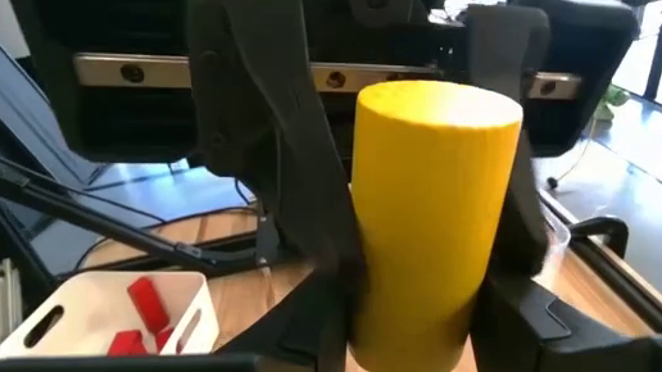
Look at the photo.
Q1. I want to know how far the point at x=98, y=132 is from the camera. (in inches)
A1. 5.6

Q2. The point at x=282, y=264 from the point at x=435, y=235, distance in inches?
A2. 22.5

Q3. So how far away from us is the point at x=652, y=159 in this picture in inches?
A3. 86.8

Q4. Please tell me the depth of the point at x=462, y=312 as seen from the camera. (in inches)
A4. 3.3

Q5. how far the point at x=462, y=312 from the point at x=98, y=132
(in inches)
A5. 5.0

